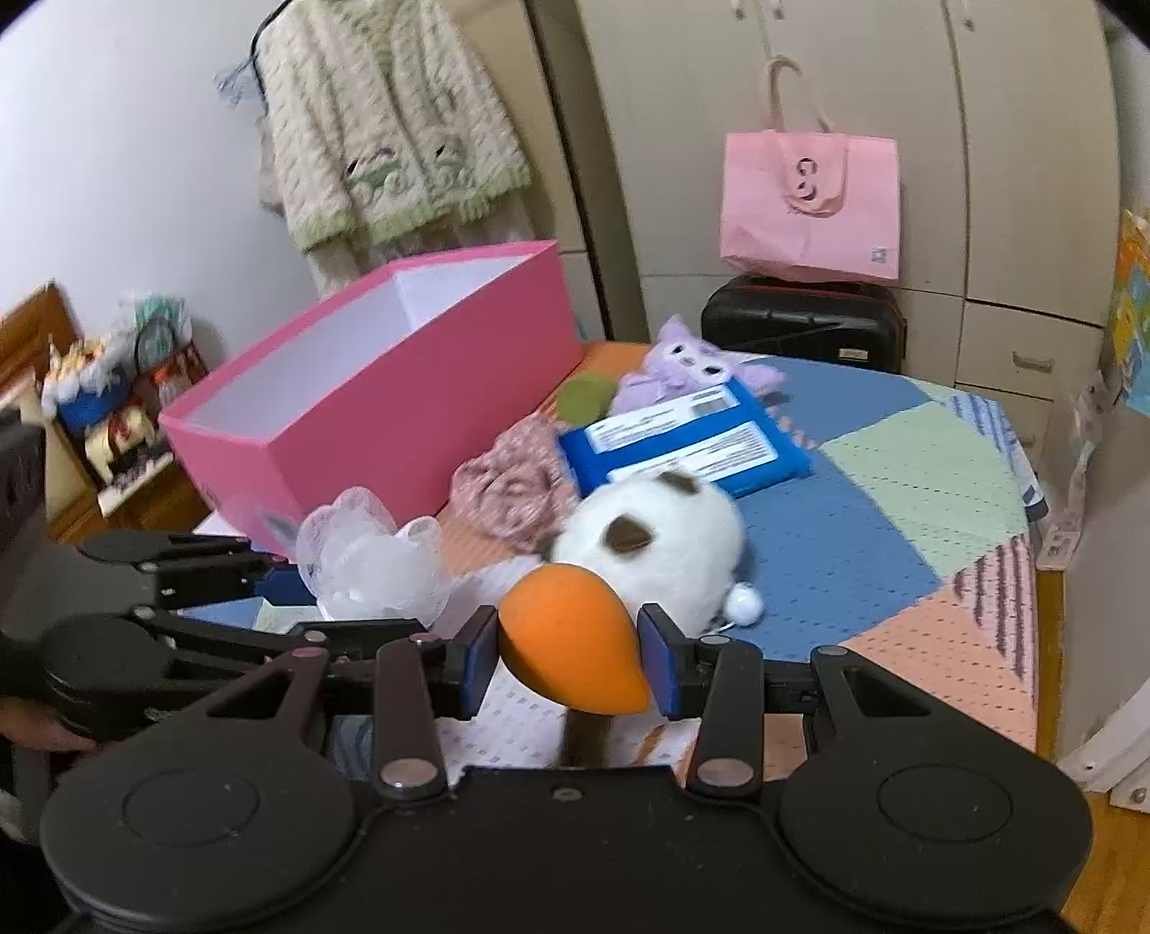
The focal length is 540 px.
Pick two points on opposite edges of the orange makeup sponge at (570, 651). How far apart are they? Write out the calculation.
True size ≈ 4.1 cm
Endpoints: (551, 565), (584, 713)
Size in the image = √((584 − 551)² + (713 − 565)²) = 152 px
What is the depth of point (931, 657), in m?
0.184
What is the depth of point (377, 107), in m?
0.814
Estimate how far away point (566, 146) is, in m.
0.764
